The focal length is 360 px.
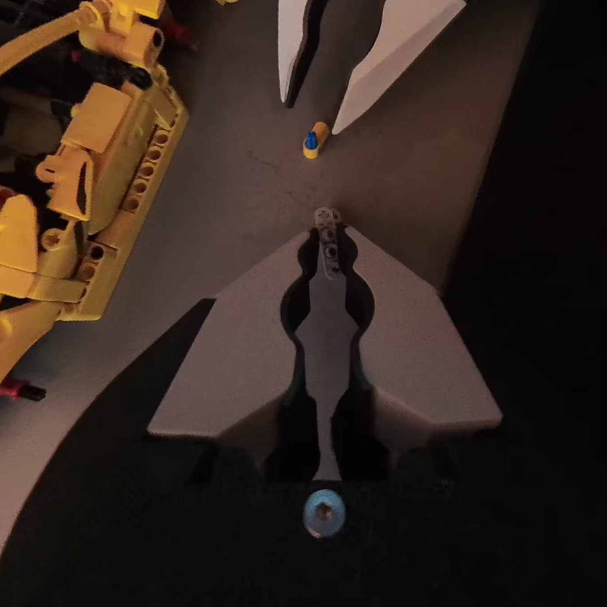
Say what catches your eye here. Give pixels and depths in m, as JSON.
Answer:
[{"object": "thin grey perforated beam", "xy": [327, 245], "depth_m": 0.152}]

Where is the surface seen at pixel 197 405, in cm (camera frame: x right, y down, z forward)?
(-1.9, 1.9, 7.3)

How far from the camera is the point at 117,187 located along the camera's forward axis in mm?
142

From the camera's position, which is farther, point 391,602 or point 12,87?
point 12,87

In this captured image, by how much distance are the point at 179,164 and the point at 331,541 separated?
0.161 meters

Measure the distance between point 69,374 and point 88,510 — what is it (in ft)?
0.401

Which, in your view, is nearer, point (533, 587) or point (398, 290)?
point (533, 587)

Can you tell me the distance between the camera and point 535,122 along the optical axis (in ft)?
0.473

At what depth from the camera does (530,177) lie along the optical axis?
0.466 feet

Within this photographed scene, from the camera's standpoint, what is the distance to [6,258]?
11.7cm

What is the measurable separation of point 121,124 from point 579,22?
0.206 metres

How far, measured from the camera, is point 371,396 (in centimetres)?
7.2

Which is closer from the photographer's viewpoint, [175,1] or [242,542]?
[242,542]

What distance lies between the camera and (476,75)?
0.161 meters

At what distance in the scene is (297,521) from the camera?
0.173 feet

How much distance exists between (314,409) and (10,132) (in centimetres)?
16.7

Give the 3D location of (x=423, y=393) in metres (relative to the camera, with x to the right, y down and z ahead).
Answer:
(0.024, 0.017, 0.071)

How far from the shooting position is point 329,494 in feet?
0.182
